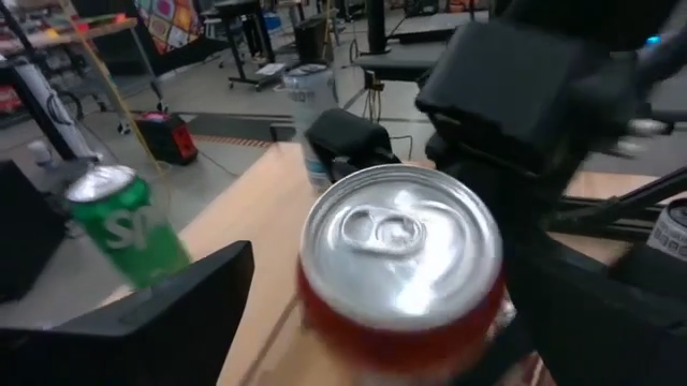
claw tip to the can at (399, 273) distance = 15 mm.
